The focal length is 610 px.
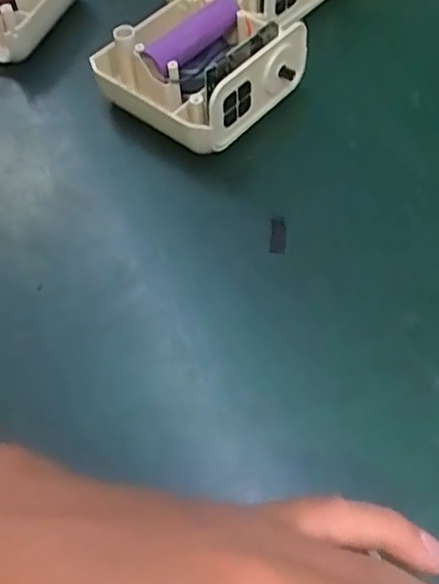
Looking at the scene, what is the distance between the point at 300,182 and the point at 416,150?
65mm

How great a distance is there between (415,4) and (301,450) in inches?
13.16

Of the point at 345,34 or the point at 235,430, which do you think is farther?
the point at 345,34

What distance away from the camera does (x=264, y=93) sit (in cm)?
32.6

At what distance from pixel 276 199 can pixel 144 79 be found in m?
0.10

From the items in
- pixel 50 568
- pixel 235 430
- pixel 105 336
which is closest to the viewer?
pixel 50 568

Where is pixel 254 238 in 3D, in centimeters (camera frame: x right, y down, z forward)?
(1.7, -2.7, 29.7)

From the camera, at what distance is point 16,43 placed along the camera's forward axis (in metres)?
0.38

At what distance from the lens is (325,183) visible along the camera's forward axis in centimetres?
30.6

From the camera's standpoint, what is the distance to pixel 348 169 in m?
0.31

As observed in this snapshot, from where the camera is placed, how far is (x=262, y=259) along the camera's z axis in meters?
0.29

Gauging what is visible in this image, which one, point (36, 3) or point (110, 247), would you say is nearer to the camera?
point (110, 247)

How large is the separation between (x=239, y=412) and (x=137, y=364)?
1.93 inches

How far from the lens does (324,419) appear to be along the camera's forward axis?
0.832ft

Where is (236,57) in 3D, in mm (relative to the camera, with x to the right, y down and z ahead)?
(9, -120, 306)

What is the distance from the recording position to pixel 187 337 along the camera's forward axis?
27.1 centimetres

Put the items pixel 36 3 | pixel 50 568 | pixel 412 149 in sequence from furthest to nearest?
pixel 36 3 > pixel 412 149 > pixel 50 568

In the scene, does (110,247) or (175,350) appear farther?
(110,247)

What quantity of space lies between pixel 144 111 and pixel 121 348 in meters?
0.14

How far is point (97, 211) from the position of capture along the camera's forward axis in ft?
1.02

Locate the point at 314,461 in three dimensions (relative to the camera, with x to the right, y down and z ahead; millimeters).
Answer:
(38, 68, 246)

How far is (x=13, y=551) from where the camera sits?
0.18 metres

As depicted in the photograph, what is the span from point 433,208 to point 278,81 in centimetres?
10.9
